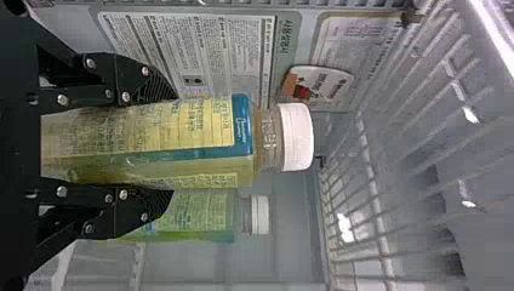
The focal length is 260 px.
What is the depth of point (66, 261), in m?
0.22
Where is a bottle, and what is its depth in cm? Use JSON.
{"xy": [188, 142], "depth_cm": 13.2}
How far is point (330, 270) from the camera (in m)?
0.37
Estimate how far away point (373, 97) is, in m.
0.25
